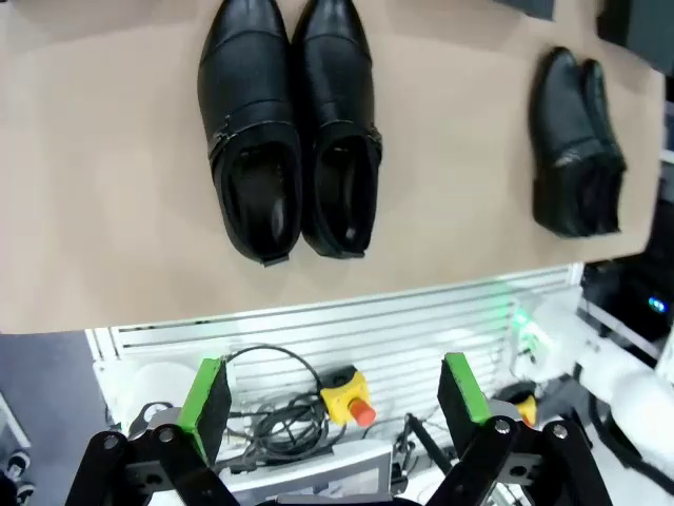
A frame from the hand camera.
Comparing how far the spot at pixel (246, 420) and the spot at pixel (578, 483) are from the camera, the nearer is the spot at pixel (578, 483).
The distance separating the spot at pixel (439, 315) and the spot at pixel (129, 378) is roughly 57.7 cm.
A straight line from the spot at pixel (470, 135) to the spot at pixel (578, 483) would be 44.9 cm long.
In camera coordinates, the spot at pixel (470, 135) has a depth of 44.8 cm.
